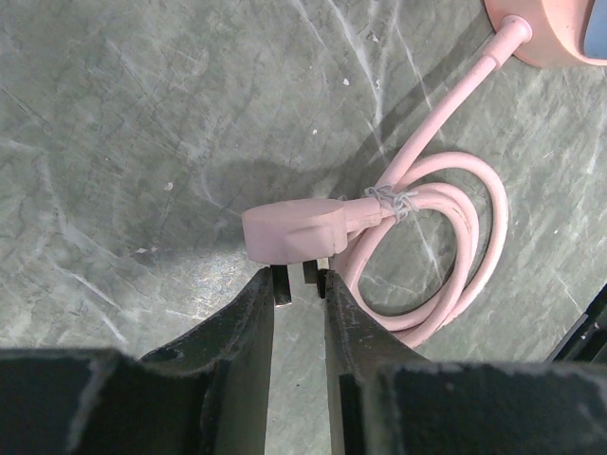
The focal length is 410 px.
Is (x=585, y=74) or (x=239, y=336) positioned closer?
(x=239, y=336)

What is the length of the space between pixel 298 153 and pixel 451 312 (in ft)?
0.409

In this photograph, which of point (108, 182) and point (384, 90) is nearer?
point (108, 182)

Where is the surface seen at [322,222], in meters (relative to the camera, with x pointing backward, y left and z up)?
(-0.131, -0.006, 0.002)

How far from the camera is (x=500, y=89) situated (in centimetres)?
19.0

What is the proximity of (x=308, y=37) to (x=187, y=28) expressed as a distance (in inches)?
1.70

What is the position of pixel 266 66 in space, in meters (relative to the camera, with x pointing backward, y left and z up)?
(-0.149, 0.013, 0.058)

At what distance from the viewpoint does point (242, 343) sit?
0.082m

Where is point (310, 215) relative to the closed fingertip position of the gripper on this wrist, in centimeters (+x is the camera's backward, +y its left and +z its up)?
(1.8, -0.3, 2.2)

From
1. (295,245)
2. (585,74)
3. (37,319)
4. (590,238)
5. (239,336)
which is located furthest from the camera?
(590,238)

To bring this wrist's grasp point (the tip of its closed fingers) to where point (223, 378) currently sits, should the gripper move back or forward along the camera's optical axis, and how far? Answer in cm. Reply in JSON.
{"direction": "back", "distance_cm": 9.3}

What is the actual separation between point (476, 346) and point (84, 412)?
0.834 ft

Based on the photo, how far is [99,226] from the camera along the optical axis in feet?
0.482

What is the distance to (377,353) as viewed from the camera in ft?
0.250

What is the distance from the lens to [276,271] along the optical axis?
0.138m

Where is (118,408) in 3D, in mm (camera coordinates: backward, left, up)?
(-34, 15, -15)

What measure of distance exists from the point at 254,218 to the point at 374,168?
0.227ft

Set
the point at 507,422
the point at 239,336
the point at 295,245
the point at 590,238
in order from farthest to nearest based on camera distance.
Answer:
1. the point at 590,238
2. the point at 295,245
3. the point at 239,336
4. the point at 507,422

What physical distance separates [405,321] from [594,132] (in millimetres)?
151

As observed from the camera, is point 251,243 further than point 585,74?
No

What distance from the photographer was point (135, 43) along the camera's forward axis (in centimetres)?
13.3

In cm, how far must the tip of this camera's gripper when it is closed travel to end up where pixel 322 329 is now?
5.9

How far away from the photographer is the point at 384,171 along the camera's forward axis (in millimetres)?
181

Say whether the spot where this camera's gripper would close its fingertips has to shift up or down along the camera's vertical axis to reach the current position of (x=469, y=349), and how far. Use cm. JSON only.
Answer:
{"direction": "down", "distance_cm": 5.6}

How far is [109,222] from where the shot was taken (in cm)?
14.8

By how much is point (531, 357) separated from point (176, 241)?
0.817 ft

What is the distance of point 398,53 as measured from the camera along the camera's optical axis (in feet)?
0.543
